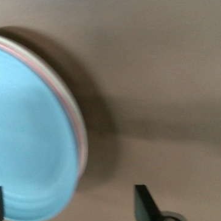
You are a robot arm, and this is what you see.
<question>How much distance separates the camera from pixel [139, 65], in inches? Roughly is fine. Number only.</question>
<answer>8</answer>
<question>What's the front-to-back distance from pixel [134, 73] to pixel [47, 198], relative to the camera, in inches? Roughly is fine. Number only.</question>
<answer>3</answer>
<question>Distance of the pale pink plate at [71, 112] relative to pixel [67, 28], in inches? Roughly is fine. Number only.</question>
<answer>3</answer>
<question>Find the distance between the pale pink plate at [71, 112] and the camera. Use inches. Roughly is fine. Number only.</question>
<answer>8</answer>
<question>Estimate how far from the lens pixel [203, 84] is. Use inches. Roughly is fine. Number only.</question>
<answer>7</answer>
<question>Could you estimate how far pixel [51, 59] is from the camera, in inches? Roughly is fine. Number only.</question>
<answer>8</answer>
